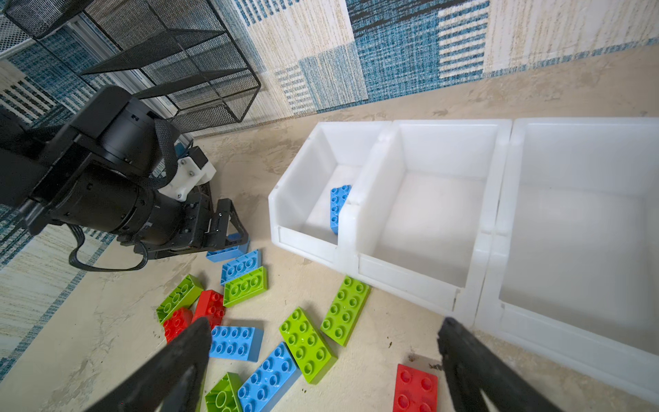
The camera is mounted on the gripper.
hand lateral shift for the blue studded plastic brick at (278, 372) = left: 47 millimetres
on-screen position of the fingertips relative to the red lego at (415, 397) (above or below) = above
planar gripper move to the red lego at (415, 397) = right: 73 millimetres, down: 125 millimetres
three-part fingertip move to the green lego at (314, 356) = left: 9 millimetres, down: 141 millimetres, forward: 78 millimetres
